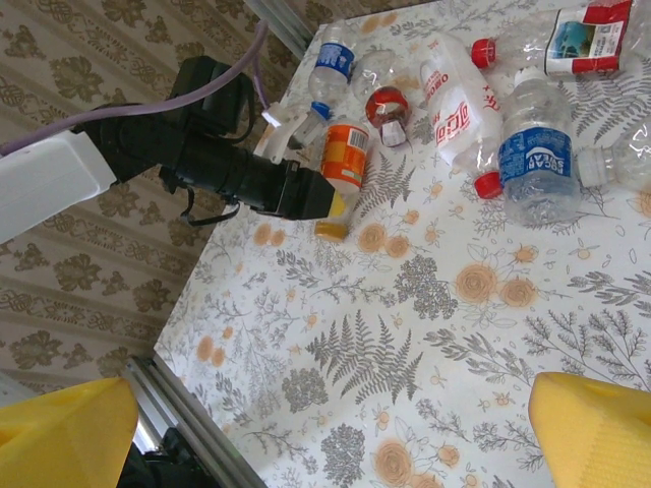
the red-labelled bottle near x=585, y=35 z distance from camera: 38.9 cm.
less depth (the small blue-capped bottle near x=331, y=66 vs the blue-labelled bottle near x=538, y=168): The blue-labelled bottle.
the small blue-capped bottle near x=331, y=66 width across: 5.7 cm.
